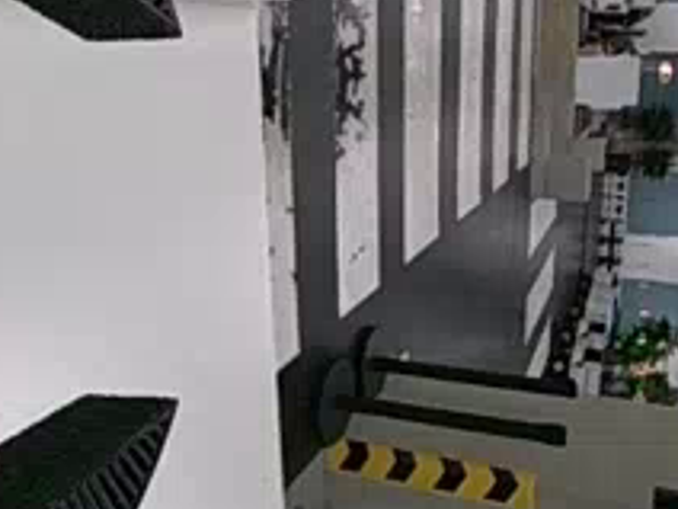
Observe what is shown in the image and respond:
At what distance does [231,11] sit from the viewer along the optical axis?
59.0cm

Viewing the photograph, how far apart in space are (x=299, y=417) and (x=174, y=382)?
196.1 cm

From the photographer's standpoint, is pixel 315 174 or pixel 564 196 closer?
pixel 315 174

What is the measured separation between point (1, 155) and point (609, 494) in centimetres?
241.6

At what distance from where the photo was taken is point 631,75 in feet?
26.228

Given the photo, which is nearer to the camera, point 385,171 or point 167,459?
point 167,459

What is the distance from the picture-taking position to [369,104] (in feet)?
9.024

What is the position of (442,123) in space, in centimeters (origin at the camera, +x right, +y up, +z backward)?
(57.1, 71.5, -370.6)

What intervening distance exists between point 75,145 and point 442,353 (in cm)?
384.9

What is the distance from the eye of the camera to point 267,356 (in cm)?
70.1

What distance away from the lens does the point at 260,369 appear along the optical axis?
696 millimetres

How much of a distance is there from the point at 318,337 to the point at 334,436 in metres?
0.415

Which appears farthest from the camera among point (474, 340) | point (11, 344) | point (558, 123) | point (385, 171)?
point (558, 123)

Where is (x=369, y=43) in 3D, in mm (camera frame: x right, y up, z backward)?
(124, 830, -2689)

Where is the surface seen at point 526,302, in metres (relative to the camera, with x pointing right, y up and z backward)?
(1.903, -0.485, -6.884)

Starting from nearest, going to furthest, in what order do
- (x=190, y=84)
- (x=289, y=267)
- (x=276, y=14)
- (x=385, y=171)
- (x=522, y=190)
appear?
(x=190, y=84), (x=276, y=14), (x=289, y=267), (x=385, y=171), (x=522, y=190)

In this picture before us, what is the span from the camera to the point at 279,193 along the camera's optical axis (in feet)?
7.240

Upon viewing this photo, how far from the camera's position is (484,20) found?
14.143ft

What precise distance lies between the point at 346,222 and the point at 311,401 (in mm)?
675

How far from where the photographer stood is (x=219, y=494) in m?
0.652

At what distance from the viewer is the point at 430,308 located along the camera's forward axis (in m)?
3.796

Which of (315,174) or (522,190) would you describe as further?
(522,190)

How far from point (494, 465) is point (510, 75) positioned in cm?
347.8
